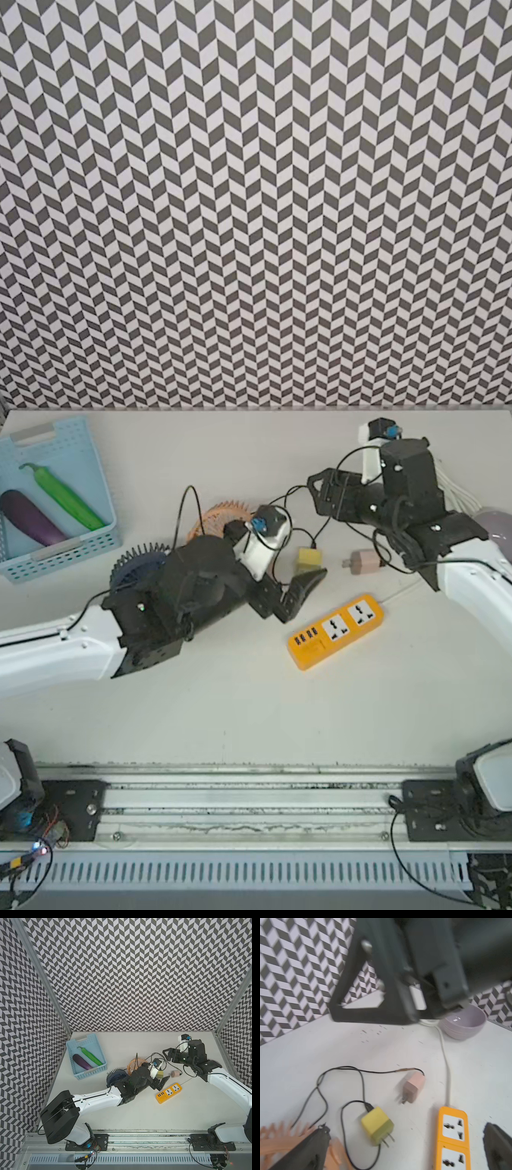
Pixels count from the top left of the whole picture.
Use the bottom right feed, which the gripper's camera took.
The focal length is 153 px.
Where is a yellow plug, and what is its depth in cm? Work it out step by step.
Location: (377, 1126)
Endpoints: (369, 1136), (390, 1120)
Size in the image = √((390 − 369)² + (1136 − 1120)²) = 26 px
Actual size ≈ 4.0 cm
Depth = focal length × actual size ÷ size in the image = 153 × 4.0 ÷ 26 = 23.5 cm
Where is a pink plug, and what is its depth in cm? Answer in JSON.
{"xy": [412, 1088], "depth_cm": 27.9}
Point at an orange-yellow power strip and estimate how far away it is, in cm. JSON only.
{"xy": [452, 1137], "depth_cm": 23.4}
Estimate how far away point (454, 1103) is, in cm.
29.6
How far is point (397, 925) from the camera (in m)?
0.086
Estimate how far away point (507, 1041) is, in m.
0.407
